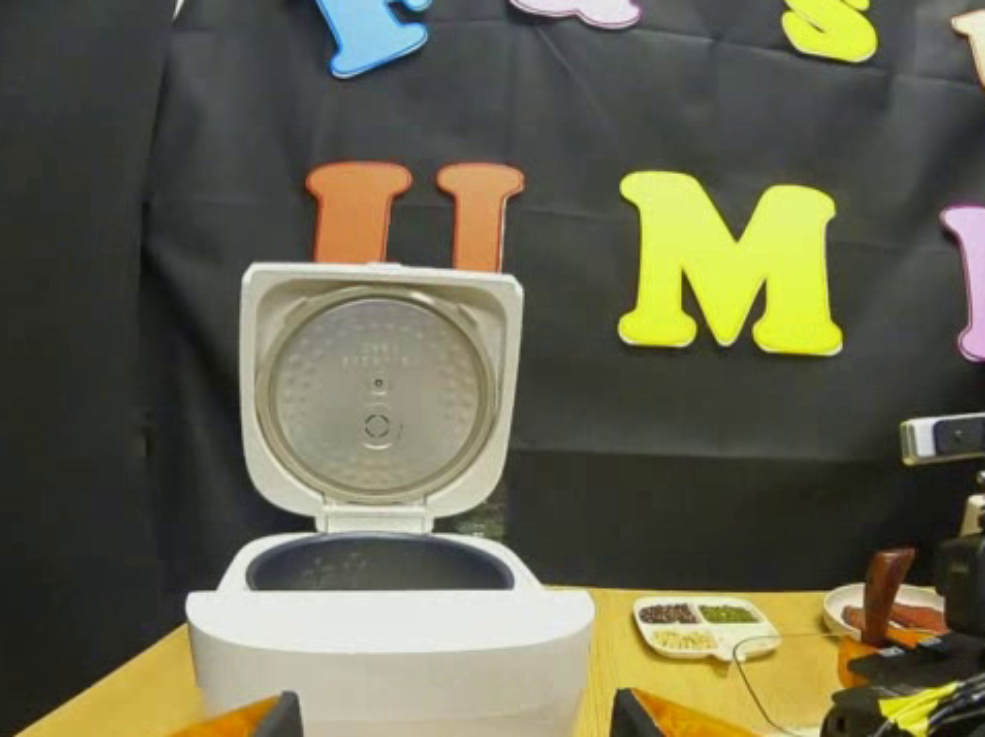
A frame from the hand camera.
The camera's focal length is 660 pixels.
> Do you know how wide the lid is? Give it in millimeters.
222 mm.
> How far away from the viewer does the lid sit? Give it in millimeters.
511 mm.
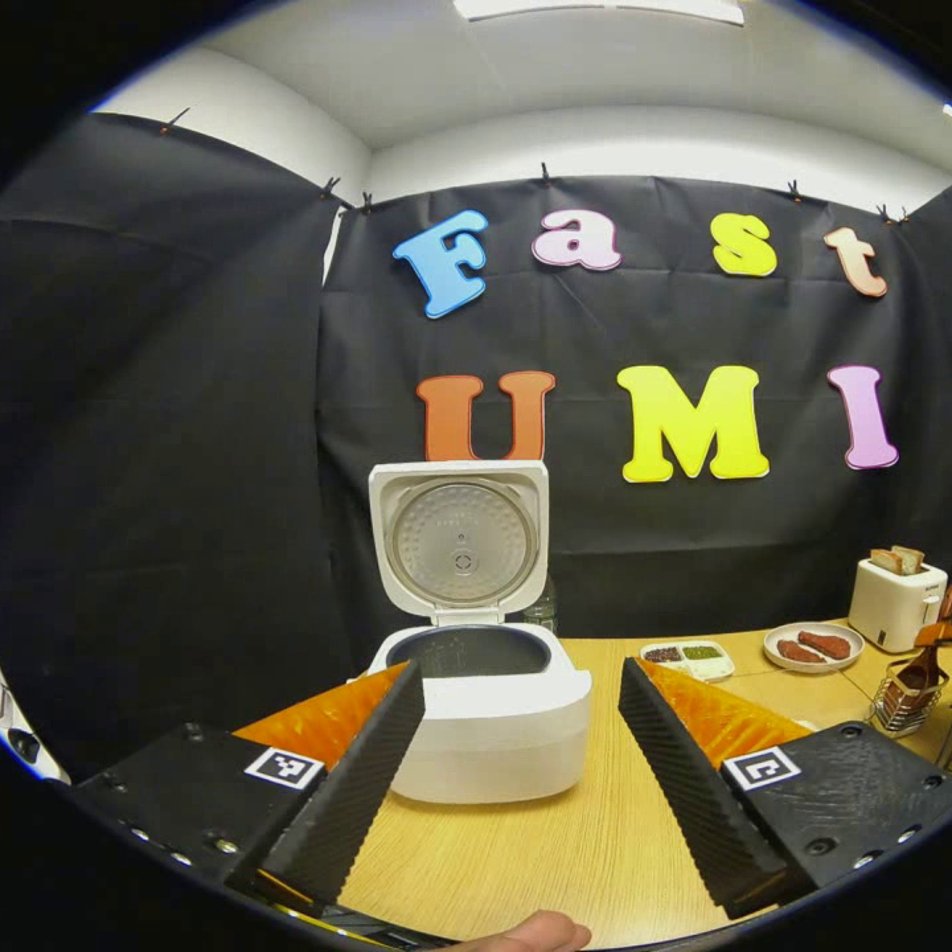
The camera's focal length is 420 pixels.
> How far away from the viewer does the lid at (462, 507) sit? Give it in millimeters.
515 mm.
